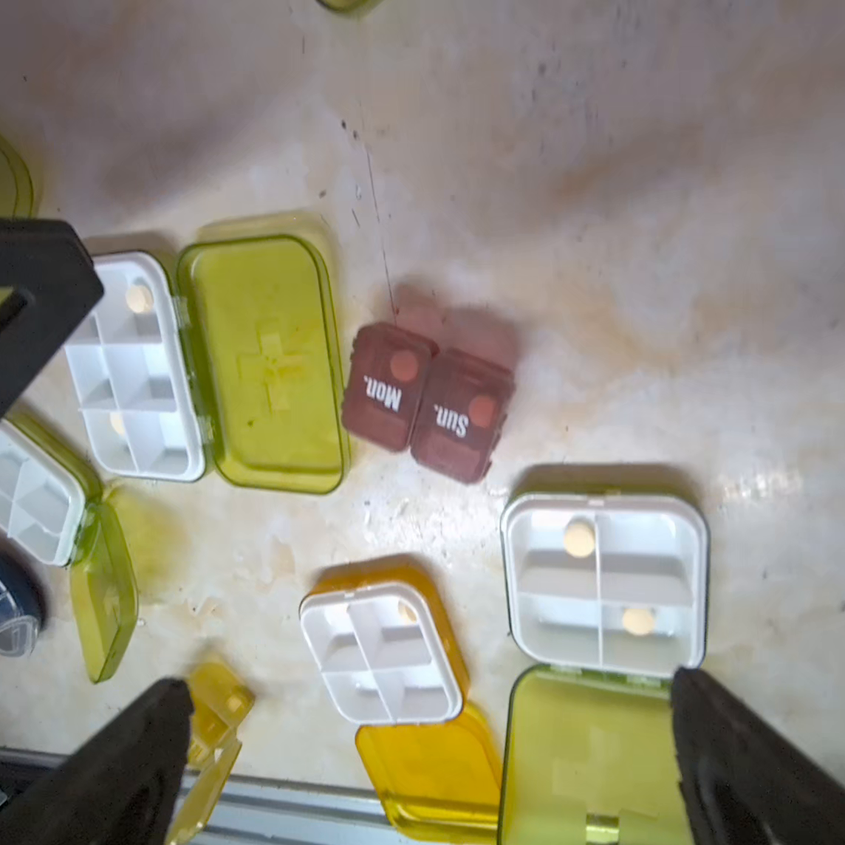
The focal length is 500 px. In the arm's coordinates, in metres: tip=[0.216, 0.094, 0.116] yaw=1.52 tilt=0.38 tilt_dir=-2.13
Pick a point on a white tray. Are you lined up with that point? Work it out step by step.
White tray: at (609, 611)
Going straight down, the gripper lands at: (514, 510)
Gap right in the image ≈ 0.036 m
Gap up in the image ≈ -0.031 m
Image right, in the arm's axes = (cos(yaw), sin(yaw)) = (cos(1.52), sin(1.52)) = (0.051, 0.999)
Image up, in the arm's axes = (-sin(yaw), cos(yaw)) = (-0.999, 0.051)
Move = gap right * image right + gap up * image up = 0.036 * (0.051, 0.999) + (-0.031) * (-0.999, 0.051) = (0.033, 0.034) m
Goal = tip + move = (0.216, 0.094) + (0.033, 0.034) = (0.249, 0.128) m
Length of the move = sqrt(0.033^2 + 0.034^2) = 0.047 m
Lined up (within 0.02 m)? 0.047 >= 0.02, so no
